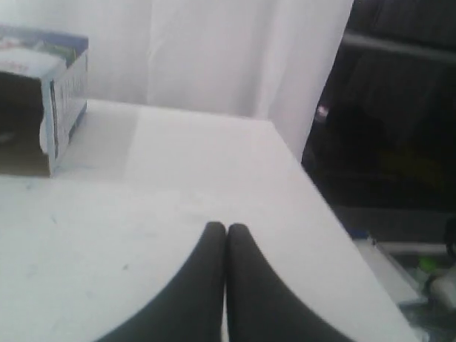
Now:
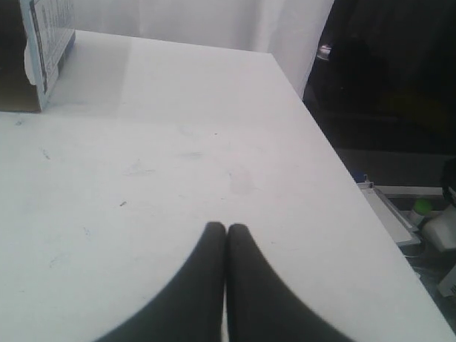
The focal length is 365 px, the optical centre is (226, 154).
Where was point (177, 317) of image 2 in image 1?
on the gripper
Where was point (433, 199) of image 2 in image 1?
[437, 256]
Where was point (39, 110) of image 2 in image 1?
[49, 175]
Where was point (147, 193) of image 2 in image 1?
[149, 257]
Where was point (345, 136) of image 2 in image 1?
[346, 193]
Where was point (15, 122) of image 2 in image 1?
[28, 187]
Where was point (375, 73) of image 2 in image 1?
[371, 131]
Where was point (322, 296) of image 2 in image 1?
out of view
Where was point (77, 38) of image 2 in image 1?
[88, 107]
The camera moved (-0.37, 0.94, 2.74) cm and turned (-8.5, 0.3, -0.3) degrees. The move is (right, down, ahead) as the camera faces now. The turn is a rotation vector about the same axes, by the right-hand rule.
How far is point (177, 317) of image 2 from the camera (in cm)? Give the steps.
In image 1: it moves with the camera, so can't triangulate
Estimated depth ≈ 6.7 cm
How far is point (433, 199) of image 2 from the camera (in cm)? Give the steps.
In image 1: (437, 256)
Lens distortion: small
Corrected for the turn = (437, 256) rotated by (8.5, -0.3, 0.3) degrees = (428, 200)
Disparity in x = 428 - 433 = -5 px, too small to triangulate
Estimated depth ≈ 165.4 cm
